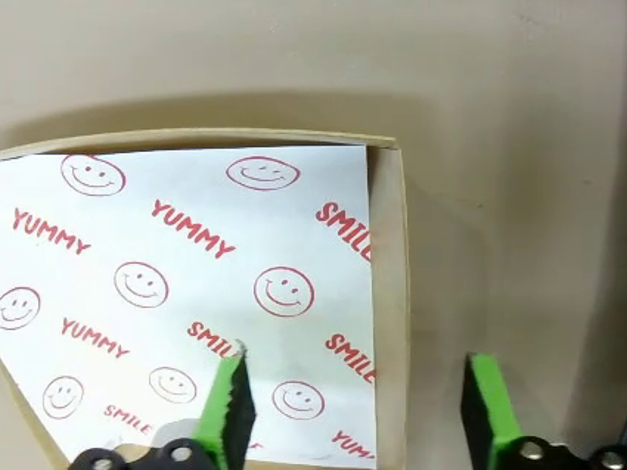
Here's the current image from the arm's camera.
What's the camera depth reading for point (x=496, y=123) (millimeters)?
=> approx. 123 mm
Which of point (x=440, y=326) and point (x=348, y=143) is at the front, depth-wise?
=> point (x=348, y=143)
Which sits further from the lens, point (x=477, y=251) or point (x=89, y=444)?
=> point (x=89, y=444)
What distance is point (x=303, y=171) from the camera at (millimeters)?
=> approx. 123 mm
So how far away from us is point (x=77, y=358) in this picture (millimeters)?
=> approx. 169 mm
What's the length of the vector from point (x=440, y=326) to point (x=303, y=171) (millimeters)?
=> approx. 64 mm
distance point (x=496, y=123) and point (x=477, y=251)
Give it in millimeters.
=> approx. 36 mm
